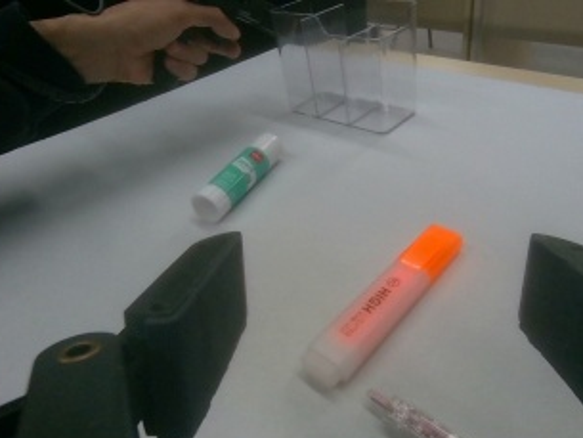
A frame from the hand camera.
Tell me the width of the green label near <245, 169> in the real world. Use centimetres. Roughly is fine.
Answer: approximately 2 cm
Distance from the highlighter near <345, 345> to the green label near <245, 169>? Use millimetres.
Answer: approximately 181 mm
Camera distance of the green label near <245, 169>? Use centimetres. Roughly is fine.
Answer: approximately 32 cm
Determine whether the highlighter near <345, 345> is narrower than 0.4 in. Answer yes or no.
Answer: no
